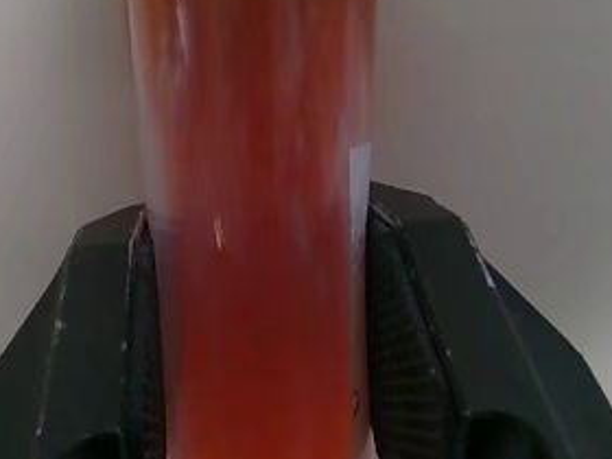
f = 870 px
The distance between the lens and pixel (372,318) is 88 millimeters.
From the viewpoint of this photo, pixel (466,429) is 67 millimeters away.
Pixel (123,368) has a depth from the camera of 68 millimeters.
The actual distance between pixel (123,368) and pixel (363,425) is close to 33 millimeters.
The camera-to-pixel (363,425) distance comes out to 92 millimeters.
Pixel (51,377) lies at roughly 67 millimeters from the camera.
